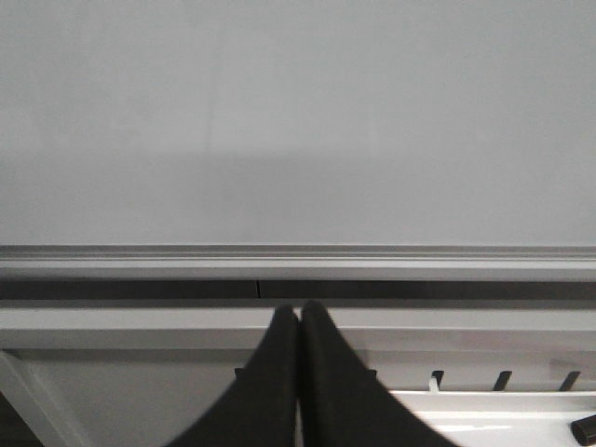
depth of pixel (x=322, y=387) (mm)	76
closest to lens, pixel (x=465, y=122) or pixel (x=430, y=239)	pixel (x=465, y=122)
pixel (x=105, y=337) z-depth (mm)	259
